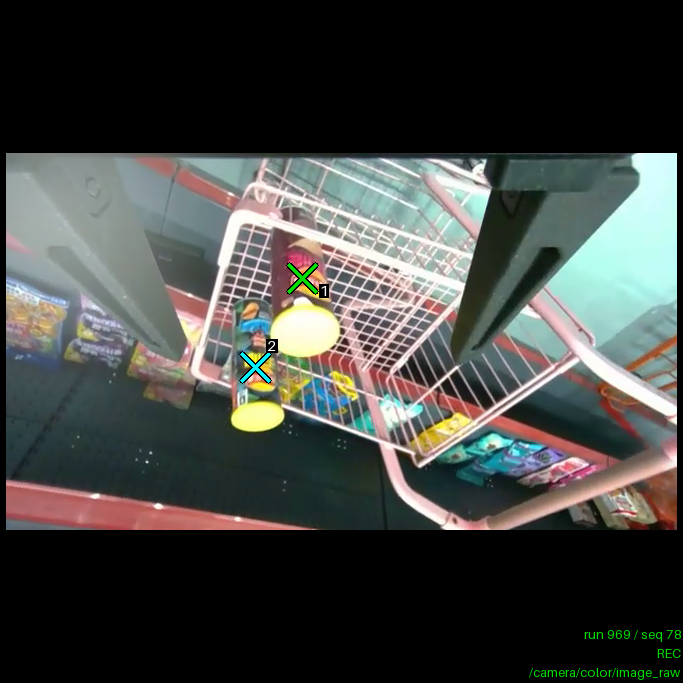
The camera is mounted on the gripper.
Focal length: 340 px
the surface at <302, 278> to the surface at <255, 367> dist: 7 in
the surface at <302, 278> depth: 14 in
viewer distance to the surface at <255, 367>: 19 in
